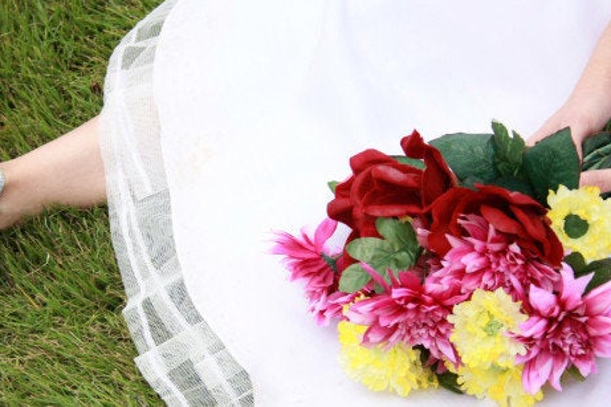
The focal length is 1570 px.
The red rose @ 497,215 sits 143.2 cm from the camera.
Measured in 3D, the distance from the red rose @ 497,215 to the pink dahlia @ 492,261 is 4.8 cm.
